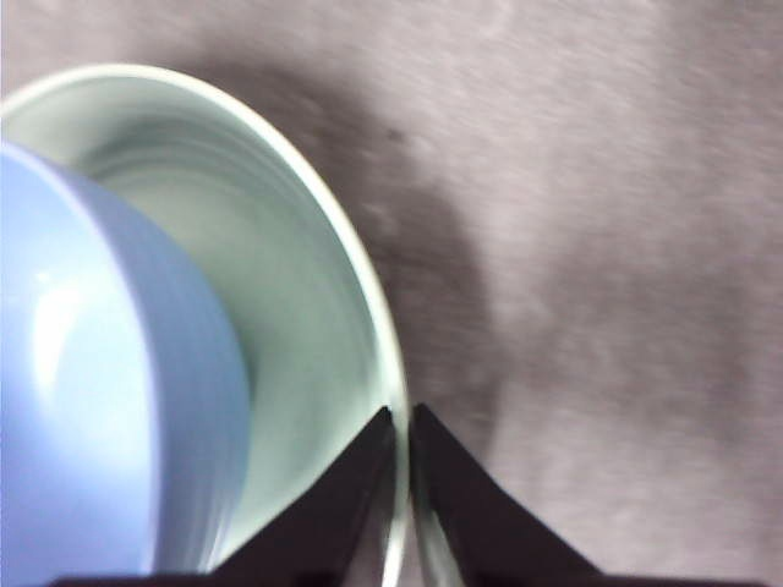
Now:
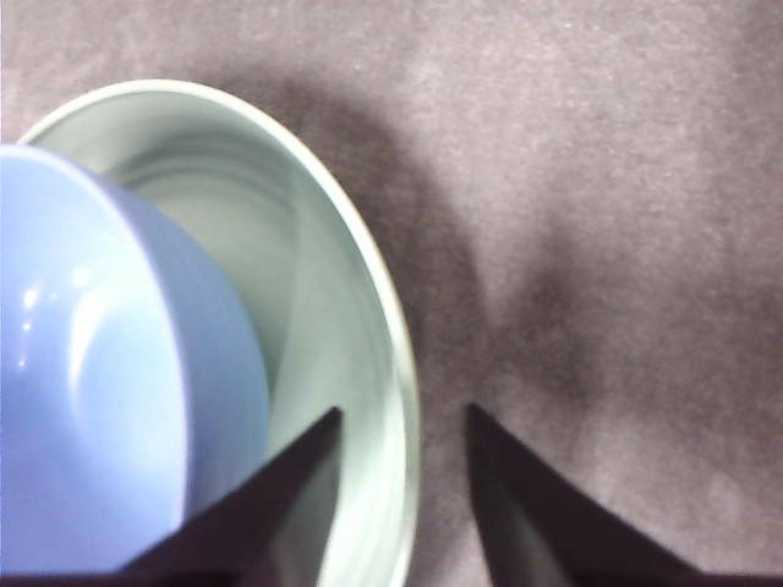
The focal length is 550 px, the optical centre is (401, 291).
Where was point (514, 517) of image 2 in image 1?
on the gripper
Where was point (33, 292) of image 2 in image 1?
out of view
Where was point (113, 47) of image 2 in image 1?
out of view
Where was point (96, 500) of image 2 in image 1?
out of view
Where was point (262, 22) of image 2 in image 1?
out of view
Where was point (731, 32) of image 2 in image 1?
out of view
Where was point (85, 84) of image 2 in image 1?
out of view
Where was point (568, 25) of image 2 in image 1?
out of view
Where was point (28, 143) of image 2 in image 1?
out of view
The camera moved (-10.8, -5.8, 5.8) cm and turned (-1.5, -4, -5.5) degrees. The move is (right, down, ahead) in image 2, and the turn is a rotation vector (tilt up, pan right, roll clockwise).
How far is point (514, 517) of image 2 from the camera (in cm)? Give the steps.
Match in image 1: it moves with the camera, so can't triangulate
Estimated depth ~ 8.5 cm
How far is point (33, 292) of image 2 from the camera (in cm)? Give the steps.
Match in image 1: out of view, so can't triangulate
Estimated depth ~ 17.5 cm
